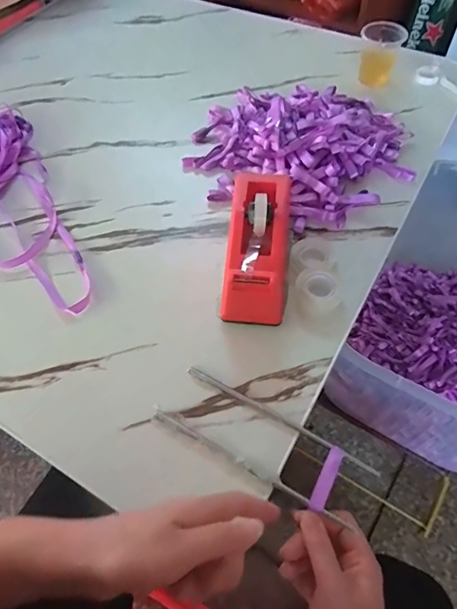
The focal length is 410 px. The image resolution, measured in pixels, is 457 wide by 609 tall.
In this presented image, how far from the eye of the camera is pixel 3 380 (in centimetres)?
39.0

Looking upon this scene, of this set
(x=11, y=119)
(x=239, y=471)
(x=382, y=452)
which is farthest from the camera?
(x=382, y=452)

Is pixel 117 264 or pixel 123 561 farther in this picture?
pixel 117 264

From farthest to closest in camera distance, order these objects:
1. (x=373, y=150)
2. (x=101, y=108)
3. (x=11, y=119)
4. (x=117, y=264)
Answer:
(x=101, y=108), (x=11, y=119), (x=373, y=150), (x=117, y=264)

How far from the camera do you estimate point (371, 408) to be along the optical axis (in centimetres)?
72.4

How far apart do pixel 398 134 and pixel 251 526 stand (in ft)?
1.72

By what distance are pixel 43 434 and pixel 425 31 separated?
180.7 centimetres

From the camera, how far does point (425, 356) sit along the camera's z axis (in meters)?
0.72

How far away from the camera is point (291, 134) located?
20.54 inches

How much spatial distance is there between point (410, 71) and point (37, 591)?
2.592ft

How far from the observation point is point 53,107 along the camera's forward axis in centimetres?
65.8

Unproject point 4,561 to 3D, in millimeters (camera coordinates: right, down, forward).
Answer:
(-130, 149, 238)

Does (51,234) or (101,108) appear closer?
(51,234)

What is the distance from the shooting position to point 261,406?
0.37m

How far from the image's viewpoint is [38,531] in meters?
0.25

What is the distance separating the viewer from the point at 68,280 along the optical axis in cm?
45.0

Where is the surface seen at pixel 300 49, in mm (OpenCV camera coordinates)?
(132, -464, 756)

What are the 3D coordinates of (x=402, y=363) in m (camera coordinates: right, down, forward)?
(0.309, 0.105, 0.733)

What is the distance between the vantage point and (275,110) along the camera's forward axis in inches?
20.74

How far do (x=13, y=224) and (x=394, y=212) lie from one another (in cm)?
46.0

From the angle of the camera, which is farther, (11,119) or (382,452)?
(382,452)

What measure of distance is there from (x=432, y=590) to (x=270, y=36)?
2.913ft

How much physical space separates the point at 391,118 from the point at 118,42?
1.680 ft
